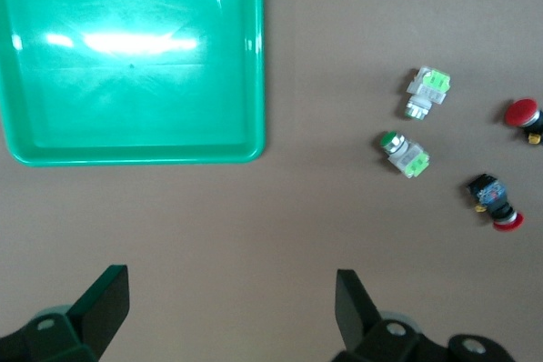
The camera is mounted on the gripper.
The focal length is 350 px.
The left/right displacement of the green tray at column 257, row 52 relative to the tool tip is 13 mm right.
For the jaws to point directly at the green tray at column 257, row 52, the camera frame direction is up.
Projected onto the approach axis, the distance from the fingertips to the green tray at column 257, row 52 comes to 278 mm.
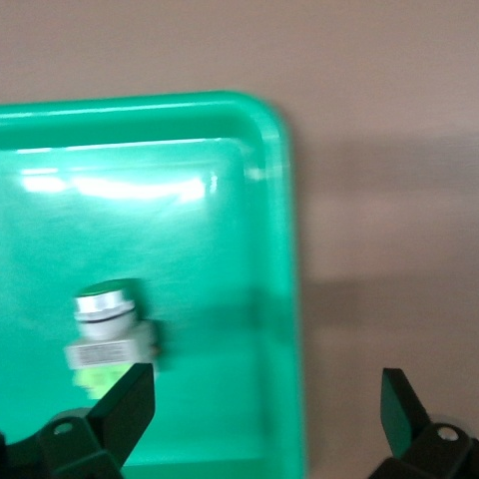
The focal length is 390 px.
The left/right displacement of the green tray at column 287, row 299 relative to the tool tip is 8 mm right.
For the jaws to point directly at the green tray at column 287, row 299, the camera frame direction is up.
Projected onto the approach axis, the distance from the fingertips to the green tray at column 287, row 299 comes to 53 mm.
